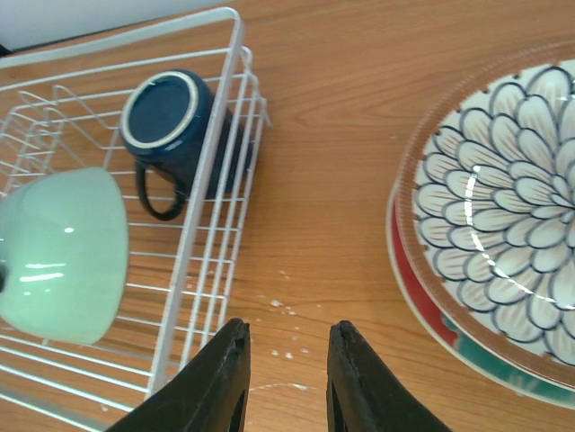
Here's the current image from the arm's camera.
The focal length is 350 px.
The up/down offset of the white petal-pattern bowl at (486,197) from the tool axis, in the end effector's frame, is 2.5 cm down.
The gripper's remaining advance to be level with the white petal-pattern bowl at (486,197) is 14.3 cm.
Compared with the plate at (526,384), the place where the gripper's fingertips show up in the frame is higher.
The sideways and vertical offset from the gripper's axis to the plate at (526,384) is 13.9 cm right and 11.1 cm down.
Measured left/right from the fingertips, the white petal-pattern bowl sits 12.9 cm right.
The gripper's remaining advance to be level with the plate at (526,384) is 6.7 cm.
